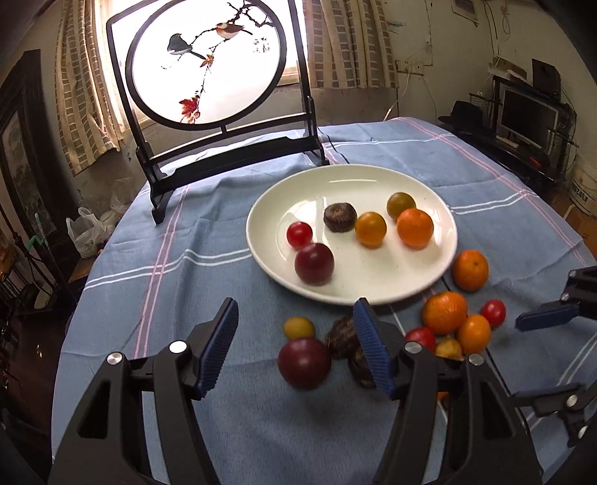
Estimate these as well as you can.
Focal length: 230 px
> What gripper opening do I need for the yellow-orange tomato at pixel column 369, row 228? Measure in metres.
Around 0.03 metres across.
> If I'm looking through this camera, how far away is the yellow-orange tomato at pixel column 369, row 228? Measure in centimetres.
It's roughly 24 centimetres from the lens.
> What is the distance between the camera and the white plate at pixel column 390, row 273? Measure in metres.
I'd say 0.22 metres.
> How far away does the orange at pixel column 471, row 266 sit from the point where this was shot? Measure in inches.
Estimated at 7 inches.
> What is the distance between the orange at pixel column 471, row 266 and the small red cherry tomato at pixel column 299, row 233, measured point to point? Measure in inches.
The distance is about 7 inches.
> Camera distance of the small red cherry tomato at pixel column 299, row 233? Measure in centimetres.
25 centimetres.
